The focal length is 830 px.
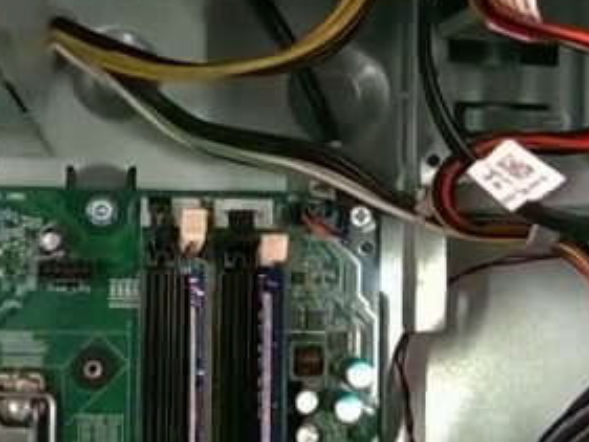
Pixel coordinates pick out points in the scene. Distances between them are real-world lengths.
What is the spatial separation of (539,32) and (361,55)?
75 mm

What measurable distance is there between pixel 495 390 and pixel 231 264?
98 mm

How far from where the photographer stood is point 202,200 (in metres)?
0.230

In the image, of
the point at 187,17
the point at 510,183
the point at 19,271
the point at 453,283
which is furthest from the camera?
the point at 453,283

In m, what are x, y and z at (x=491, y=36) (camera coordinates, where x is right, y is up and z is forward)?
(0.056, 0.053, 0.251)

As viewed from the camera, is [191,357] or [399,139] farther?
[399,139]

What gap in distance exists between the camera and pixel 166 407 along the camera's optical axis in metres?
0.223

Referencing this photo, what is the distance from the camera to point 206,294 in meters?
0.224

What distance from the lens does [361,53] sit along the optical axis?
9.97 inches

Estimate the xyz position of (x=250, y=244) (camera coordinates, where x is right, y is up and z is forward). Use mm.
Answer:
(-12, -6, 223)

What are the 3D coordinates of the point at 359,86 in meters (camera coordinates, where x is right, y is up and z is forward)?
(0.019, 0.040, 0.253)

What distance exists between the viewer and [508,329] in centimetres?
26.8

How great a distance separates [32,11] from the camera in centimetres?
13.9

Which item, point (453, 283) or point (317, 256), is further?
point (453, 283)

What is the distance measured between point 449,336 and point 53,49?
0.145 m

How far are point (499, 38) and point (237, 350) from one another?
0.120 meters

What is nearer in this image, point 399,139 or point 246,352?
point 246,352

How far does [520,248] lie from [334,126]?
6.9cm

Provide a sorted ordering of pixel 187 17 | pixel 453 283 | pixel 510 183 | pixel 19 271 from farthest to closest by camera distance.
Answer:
pixel 453 283 > pixel 187 17 > pixel 19 271 > pixel 510 183

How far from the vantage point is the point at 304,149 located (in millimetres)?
233

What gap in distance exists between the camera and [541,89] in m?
0.259

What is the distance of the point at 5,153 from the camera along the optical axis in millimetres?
219

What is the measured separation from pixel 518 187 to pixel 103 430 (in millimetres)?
125
